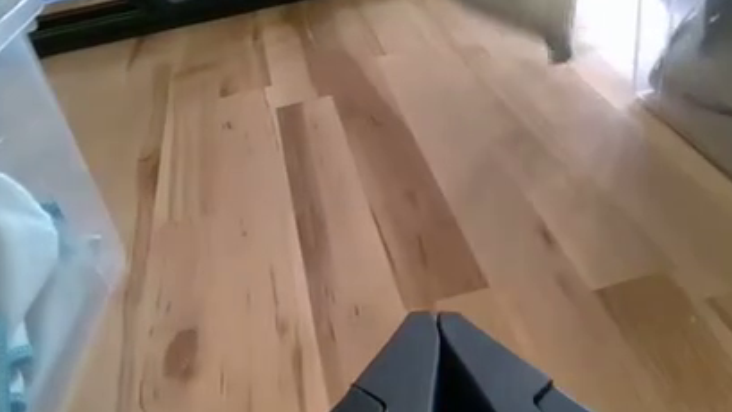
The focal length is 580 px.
what depth is pixel (x=303, y=411) at
Answer:
~25 cm
What's the camera's distance to pixel (x=126, y=142)?
Answer:
~46 cm
How far back from the lens is pixel (x=181, y=396)?
Answer:
~26 cm
How far from the camera would you say pixel (x=657, y=187) is?
Answer:
~33 cm
what depth is pixel (x=713, y=104) at
Answer:
~32 cm
Tell me the distance from the viewpoint to pixel (x=97, y=314).
Answer:
~31 cm
